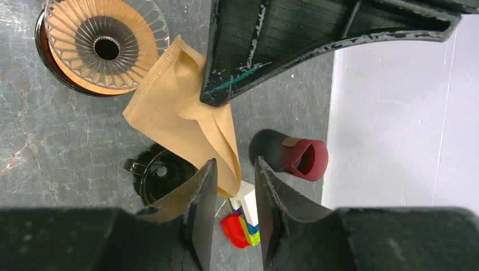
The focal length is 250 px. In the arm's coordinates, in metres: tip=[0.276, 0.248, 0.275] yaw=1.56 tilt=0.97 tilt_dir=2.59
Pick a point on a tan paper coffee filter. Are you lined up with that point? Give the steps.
Tan paper coffee filter: at (188, 126)
Spot straight below the gripper: (199, 153)
Error right in the picture ~ -0.014 m
Error up in the picture ~ 0.022 m
Picture right, in the arm's axes = (cos(yaw), sin(yaw)) = (cos(1.56), sin(1.56)) = (0.011, 1.000)
Picture up, in the arm's axes = (-sin(yaw), cos(yaw)) = (-1.000, 0.011)
Move = error right * picture right + error up * picture up = -0.014 * (0.011, 1.000) + 0.022 * (-1.000, 0.011) = (-0.022, -0.014) m
Goal = tip + move = (0.276, 0.248) + (-0.022, -0.014) = (0.254, 0.234) m
Distance to move = sqrt((-0.022)**2 + (-0.014)**2) = 0.026 m
Lined up (within 0.02 m)? 0.026 >= 0.02, so no
